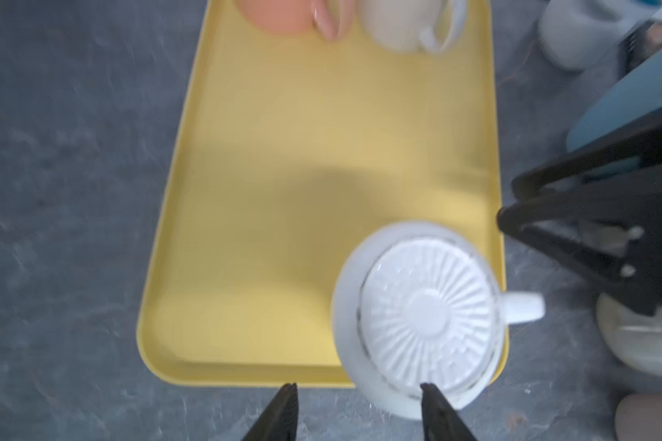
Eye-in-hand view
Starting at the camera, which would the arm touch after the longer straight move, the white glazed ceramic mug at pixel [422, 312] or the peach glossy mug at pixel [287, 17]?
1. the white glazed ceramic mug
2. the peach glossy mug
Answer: 2.
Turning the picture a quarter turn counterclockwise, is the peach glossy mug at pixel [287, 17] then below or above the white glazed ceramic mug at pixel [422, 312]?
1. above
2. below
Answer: 2.
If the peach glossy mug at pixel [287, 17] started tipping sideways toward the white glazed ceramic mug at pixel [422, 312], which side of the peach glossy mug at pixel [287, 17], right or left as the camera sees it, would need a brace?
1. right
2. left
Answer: 1.
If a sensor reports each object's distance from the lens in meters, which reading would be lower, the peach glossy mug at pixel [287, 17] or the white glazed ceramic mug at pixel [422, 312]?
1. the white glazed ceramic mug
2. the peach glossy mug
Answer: 1.
